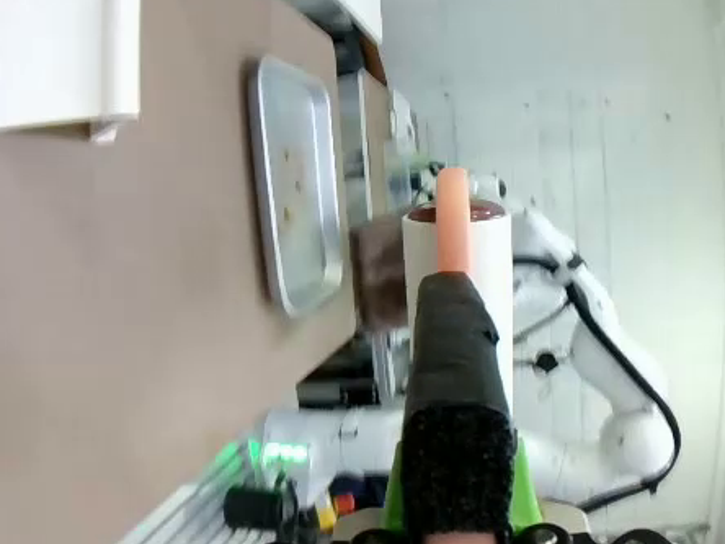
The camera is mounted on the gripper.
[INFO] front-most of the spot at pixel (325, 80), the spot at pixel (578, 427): the spot at pixel (325, 80)
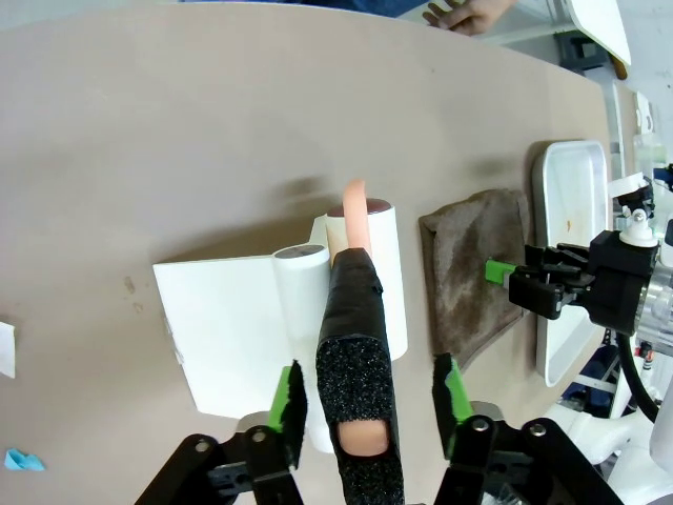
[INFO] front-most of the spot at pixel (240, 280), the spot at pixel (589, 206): the spot at pixel (240, 280)
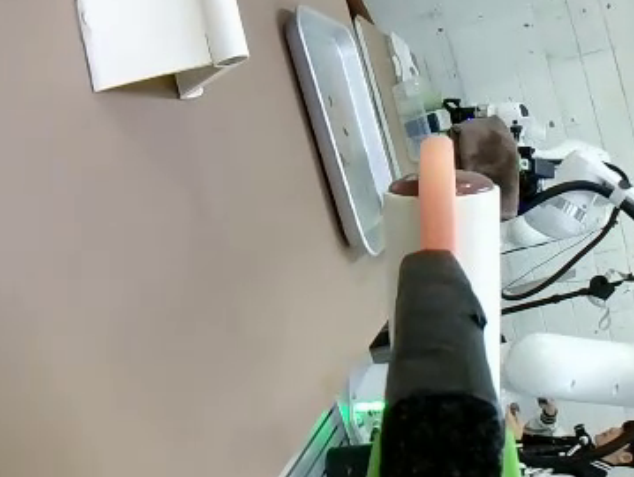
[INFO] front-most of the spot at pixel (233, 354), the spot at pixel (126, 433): the spot at pixel (126, 433)
